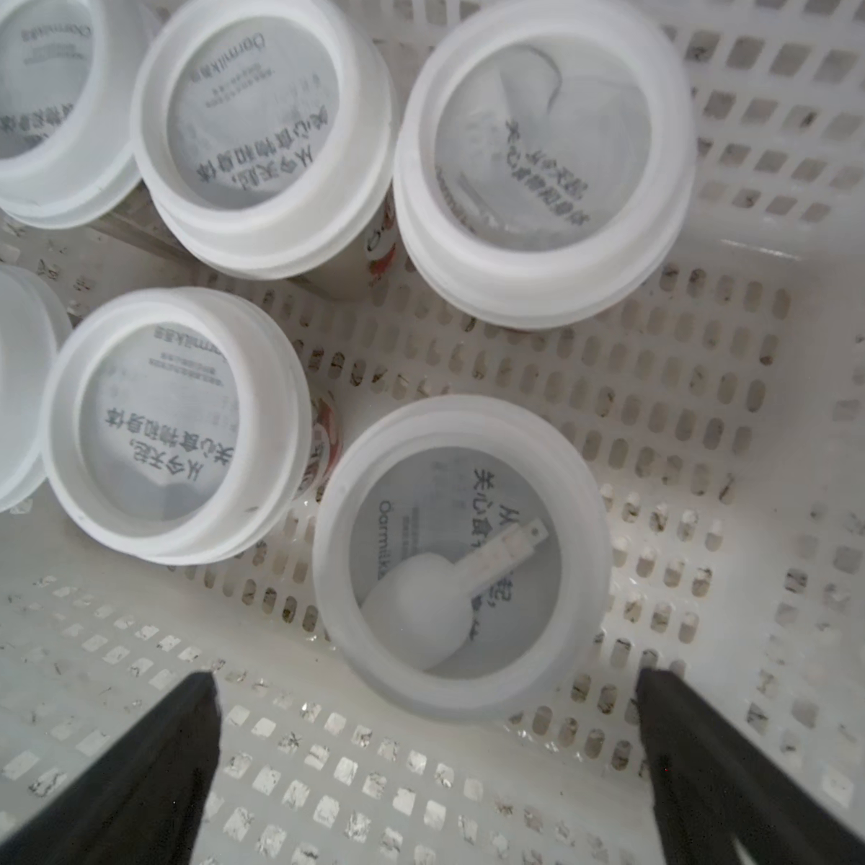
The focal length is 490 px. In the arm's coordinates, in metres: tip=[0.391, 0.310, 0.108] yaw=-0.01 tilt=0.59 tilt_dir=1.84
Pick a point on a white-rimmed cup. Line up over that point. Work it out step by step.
White-rimmed cup: pixel (530, 286)
Going straight down, the gripper lands at: (425, 690)
Error right in the image ≈ 0.023 m
Error up in the image ≈ 0.080 m
Image right, in the arm's axes = (cos(yaw), sin(yaw)) = (cos(-0.01), sin(-0.01)) = (1.000, -0.010)
Image up, in the arm's axes = (-sin(yaw), cos(yaw)) = (0.010, 1.000)
Move = error right × image right + error up × image up = 0.023 × (1.000, -0.010) + 0.080 × (0.010, 1.000) = (0.024, 0.080) m
New position = tip + move = (0.391, 0.310) + (0.024, 0.080) = (0.415, 0.390) m
Distance to move = √(0.024² + 0.080²) = 0.084 m
Already lined up (within 0.02 m)? 0.084 ≥ 0.02, so no
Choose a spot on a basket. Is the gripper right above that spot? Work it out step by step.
Basket: pixel (828, 409)
Going straight down, the gripper lands at: (425, 690)
Error right in the image ≈ 0.121 m
Error up in the image ≈ 0.064 m
Image right, in the arm's axes = (cos(yaw), sin(yaw)) = (cos(-0.01), sin(-0.01)) = (1.000, -0.010)
Image up, in the arm's axes = (-sin(yaw), cos(yaw)) = (0.010, 1.000)
Move = error right × image right + error up × image up = 0.121 × (1.000, -0.010) + 0.064 × (0.010, 1.000) = (0.122, 0.063) m
New position = tip + move = (0.391, 0.310) + (0.122, 0.063) = (0.513, 0.373) m
Distance to move = √(0.122² + 0.063²) = 0.137 m
Lined up (within 0.02 m)? 0.137 ≥ 0.02, so no
